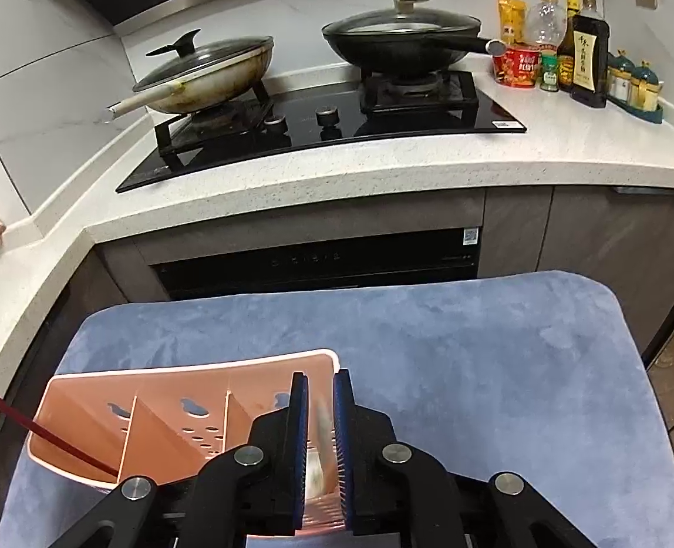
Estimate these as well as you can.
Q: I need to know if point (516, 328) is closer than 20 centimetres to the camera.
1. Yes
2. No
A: 2. No
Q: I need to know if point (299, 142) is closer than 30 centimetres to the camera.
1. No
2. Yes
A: 1. No
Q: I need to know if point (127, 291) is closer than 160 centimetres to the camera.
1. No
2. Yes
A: 2. Yes
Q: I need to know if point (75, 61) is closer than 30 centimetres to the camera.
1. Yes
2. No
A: 2. No
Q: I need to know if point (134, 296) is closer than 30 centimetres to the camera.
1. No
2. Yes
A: 1. No
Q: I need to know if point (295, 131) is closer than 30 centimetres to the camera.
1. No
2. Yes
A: 1. No
